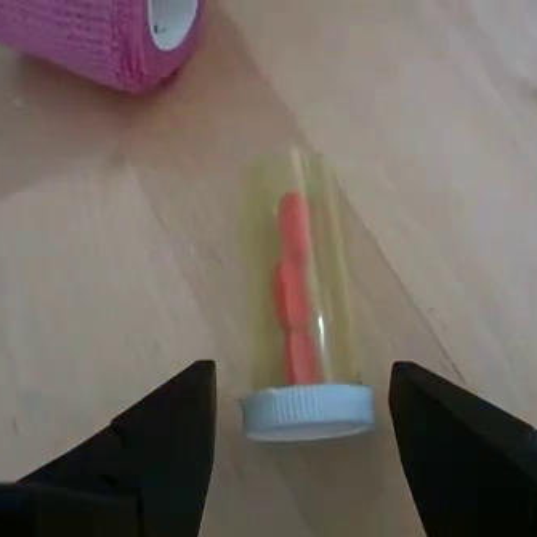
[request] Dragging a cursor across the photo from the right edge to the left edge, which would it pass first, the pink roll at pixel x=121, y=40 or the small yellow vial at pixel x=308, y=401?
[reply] the small yellow vial
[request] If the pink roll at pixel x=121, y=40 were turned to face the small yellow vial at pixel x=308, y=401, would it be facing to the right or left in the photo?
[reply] right
